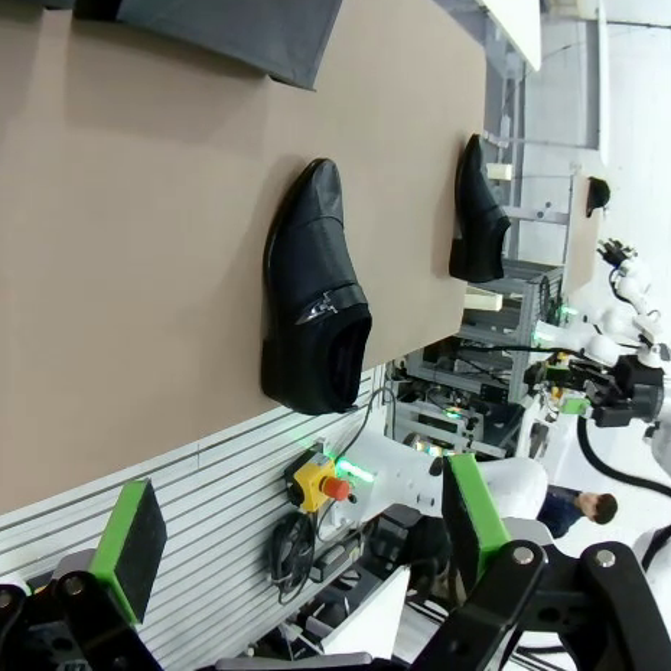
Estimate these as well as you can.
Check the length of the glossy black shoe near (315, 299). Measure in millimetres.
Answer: about 267mm
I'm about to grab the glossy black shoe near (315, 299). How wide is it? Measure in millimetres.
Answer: about 98mm
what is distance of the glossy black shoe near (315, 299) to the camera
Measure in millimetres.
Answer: about 511mm
